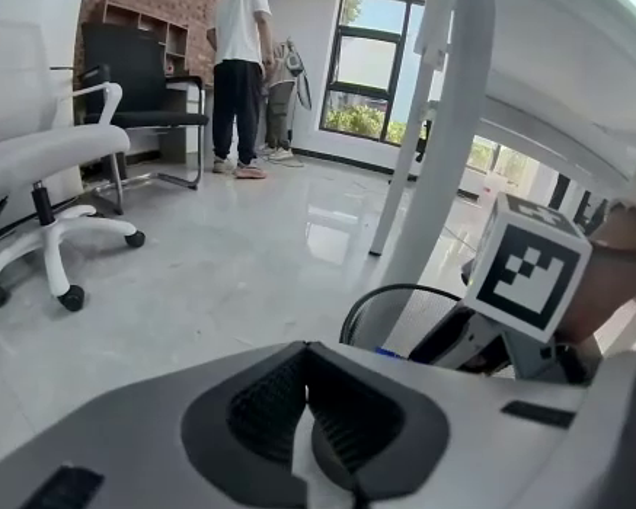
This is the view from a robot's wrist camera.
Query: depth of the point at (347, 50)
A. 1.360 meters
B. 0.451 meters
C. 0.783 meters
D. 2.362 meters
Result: D
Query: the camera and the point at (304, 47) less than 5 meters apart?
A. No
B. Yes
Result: B
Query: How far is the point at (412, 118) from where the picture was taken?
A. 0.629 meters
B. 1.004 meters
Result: A
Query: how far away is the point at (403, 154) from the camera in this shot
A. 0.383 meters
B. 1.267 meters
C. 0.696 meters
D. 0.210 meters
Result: C
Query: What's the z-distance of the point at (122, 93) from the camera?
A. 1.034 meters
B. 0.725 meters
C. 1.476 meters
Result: B
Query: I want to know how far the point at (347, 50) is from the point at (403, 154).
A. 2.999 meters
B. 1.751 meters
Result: A
